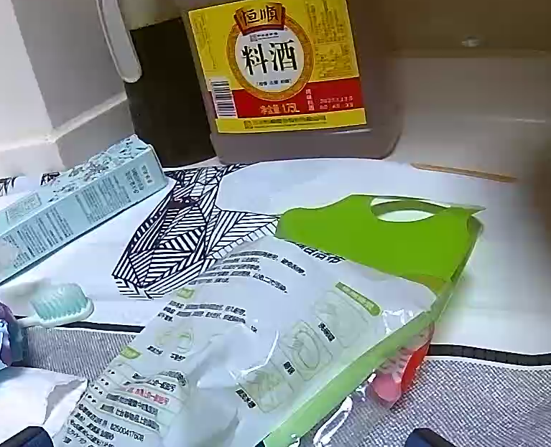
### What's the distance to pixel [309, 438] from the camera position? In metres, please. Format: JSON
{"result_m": 0.140}

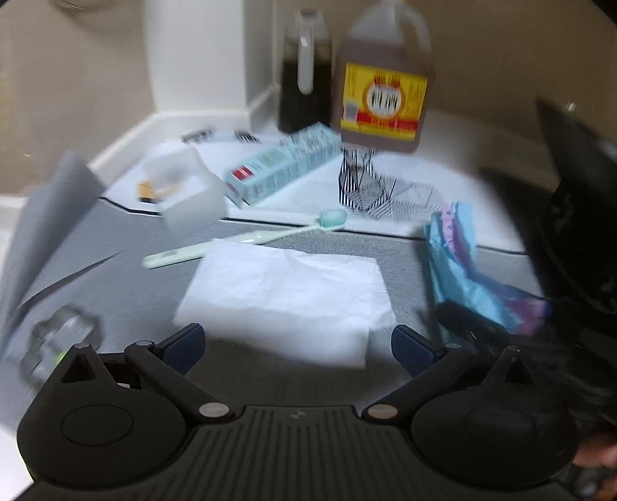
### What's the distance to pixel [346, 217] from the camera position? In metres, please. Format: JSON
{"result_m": 0.264}

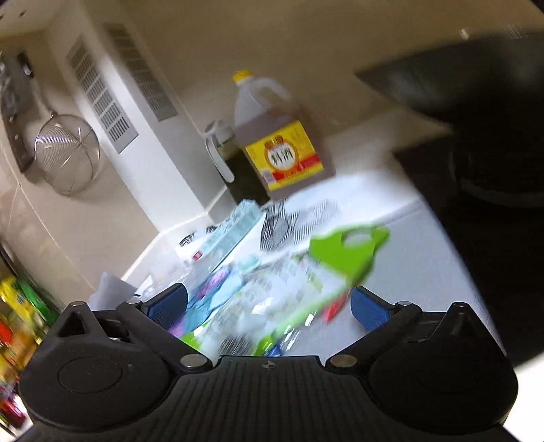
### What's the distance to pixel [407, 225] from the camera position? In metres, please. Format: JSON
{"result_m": 0.227}

